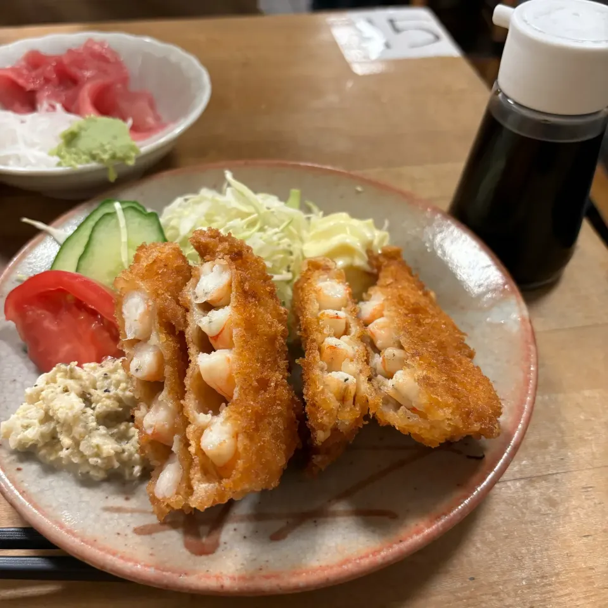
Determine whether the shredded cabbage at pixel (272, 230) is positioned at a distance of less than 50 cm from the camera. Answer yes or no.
yes
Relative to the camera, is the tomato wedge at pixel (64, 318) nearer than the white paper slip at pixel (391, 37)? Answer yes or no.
yes
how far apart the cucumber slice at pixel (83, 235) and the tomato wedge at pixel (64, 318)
4.4 cm
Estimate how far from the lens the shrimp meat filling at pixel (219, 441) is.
24.7 cm
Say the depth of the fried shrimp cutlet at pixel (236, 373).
25.7 cm
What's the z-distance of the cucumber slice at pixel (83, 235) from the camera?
32.5 cm
